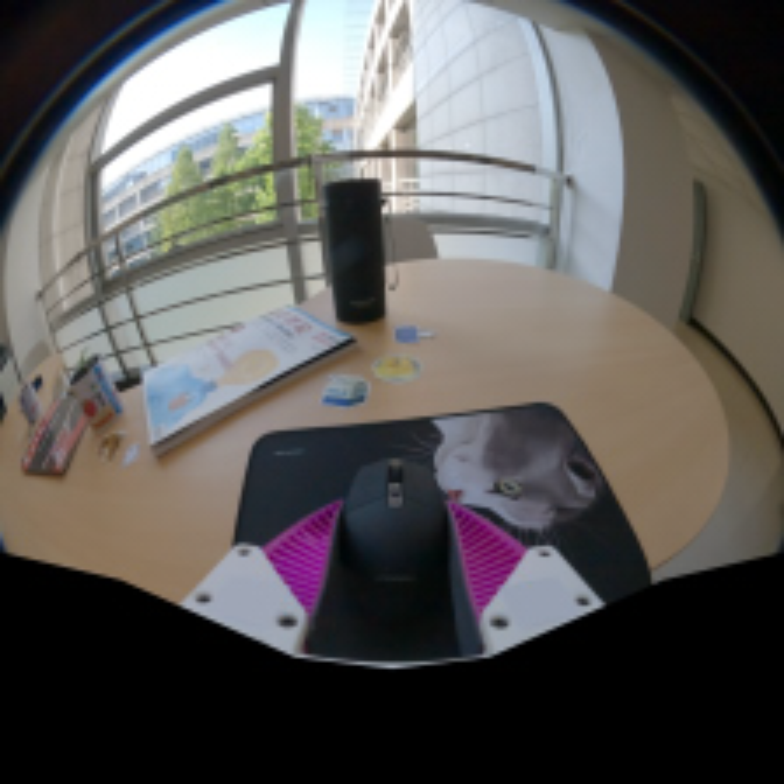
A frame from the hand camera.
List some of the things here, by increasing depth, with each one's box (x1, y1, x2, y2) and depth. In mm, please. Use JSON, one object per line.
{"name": "cat mouse pad", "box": [234, 402, 651, 602], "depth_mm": 228}
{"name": "yellow round sticker", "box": [371, 354, 420, 382], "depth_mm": 348}
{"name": "thick paperback book", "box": [144, 308, 357, 455], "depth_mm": 349}
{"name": "black cylindrical speaker", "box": [326, 178, 385, 322], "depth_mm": 389}
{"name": "blue sticker", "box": [396, 326, 420, 343], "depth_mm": 413}

